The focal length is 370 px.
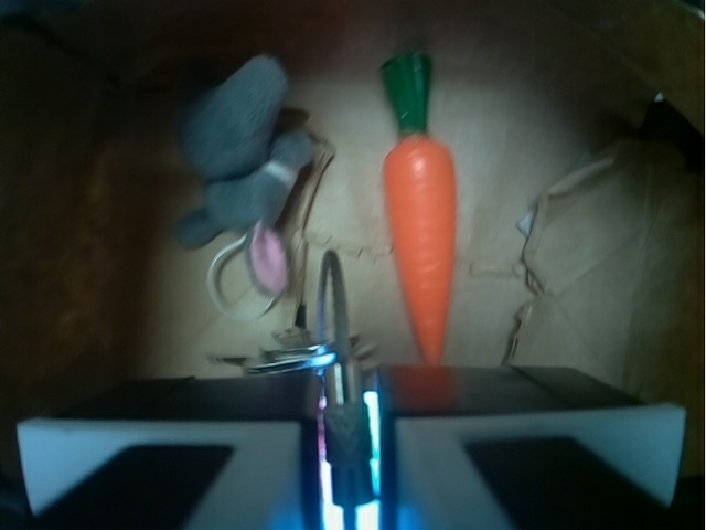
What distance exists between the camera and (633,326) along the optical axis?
15.8 cm

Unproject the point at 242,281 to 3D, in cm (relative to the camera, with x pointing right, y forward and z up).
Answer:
(-4.3, 16.7, -0.5)

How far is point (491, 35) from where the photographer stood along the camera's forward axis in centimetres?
13.7

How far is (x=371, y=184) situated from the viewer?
16.4 cm

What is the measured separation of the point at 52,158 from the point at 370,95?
131mm

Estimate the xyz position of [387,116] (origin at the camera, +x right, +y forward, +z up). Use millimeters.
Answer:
(23, 161, 69)

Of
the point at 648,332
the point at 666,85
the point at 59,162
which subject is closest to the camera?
the point at 666,85

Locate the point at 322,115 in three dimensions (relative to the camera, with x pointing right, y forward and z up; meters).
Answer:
(-0.006, 0.161, 0.069)

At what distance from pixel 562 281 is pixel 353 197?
0.10 m

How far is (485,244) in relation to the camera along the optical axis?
0.537 ft

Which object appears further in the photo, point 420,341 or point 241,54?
point 420,341

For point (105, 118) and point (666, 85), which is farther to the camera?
point (105, 118)

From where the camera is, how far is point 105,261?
16.4 cm

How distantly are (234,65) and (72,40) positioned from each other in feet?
0.19

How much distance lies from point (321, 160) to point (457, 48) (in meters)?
0.07

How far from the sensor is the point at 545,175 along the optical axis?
158mm

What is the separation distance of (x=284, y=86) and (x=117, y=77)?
85 mm

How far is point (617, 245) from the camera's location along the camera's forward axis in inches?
6.13

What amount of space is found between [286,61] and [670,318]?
0.667ft

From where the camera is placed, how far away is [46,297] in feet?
0.46

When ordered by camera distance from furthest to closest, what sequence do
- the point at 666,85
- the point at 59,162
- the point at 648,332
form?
the point at 648,332, the point at 59,162, the point at 666,85

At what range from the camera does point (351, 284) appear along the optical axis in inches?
6.60
